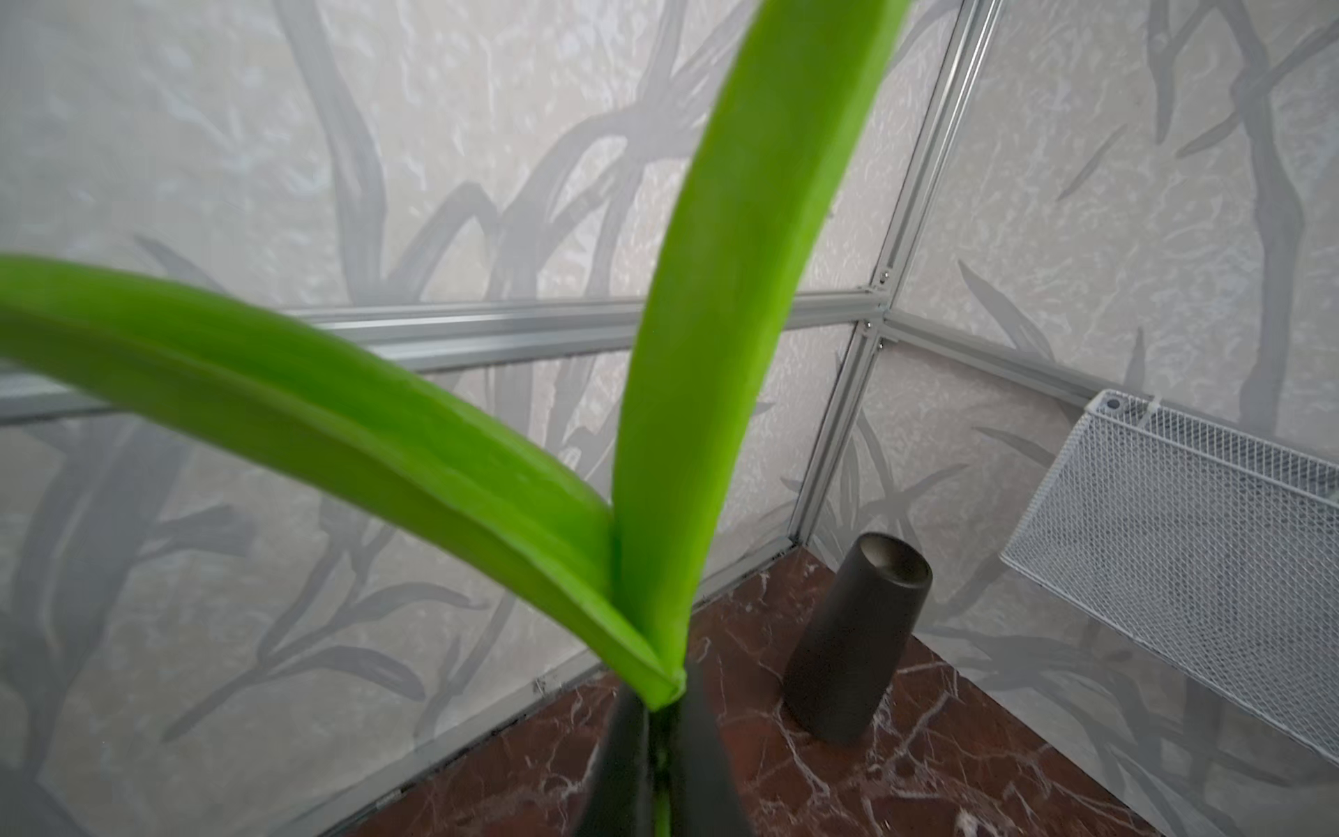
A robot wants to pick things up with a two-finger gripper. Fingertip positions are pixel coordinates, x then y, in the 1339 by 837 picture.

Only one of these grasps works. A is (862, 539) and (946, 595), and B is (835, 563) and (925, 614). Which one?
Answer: B

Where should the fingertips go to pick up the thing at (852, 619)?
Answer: [[835, 560], [928, 615]]

